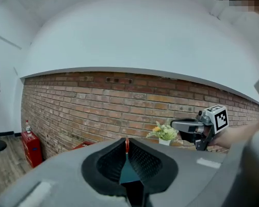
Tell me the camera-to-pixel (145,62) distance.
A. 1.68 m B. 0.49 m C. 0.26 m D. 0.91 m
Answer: B. 0.49 m
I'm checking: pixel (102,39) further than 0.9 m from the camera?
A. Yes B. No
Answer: B. No
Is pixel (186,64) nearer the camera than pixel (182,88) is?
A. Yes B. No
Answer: A. Yes
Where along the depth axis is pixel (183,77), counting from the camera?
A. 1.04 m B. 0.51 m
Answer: B. 0.51 m
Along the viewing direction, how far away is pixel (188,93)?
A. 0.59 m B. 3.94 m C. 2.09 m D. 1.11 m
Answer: A. 0.59 m
